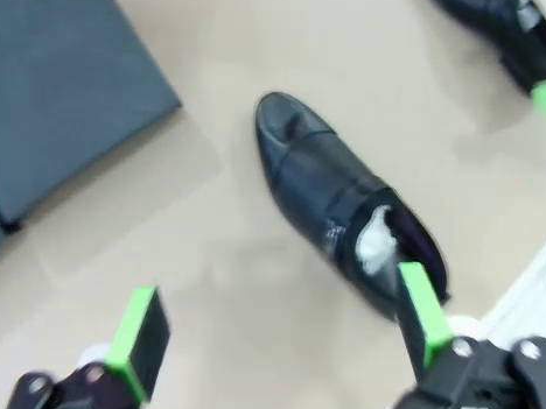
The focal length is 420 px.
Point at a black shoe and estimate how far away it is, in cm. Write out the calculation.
Position in the image: (324, 189)
Endpoints: (310, 241), (376, 177)
Apparent span = sqrt((376 - 310)**2 + (241 - 177)**2) = 92 px
Real span ~ 8.6 cm
Distance from the camera = focal length * real span / apparent span = 420 * 8.6 / 92 = 39.3 cm
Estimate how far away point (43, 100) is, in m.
0.367
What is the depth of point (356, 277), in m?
0.356
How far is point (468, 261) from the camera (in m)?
0.438
